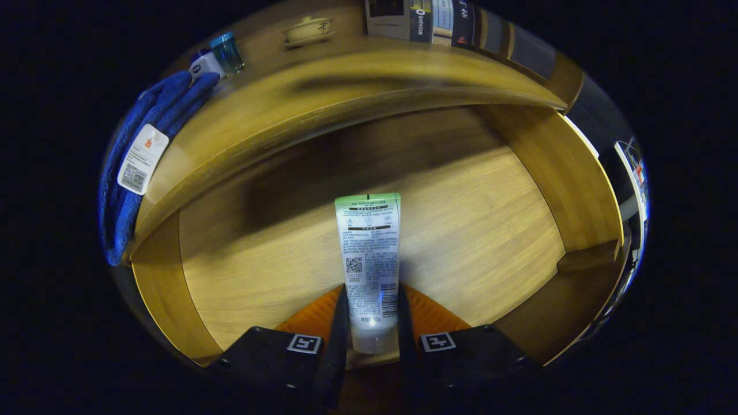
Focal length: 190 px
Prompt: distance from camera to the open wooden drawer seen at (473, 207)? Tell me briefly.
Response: Approximately 6.7 inches.

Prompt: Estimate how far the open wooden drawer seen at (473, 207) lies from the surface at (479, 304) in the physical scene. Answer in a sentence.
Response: I'd say 4.6 inches.

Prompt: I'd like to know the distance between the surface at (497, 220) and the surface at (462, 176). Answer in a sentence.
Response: They're about 2.6 inches apart.

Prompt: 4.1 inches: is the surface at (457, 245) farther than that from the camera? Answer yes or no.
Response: yes

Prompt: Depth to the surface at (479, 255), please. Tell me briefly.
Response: About 6.3 inches.

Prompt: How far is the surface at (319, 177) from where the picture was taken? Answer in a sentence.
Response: The depth is 6.9 inches.

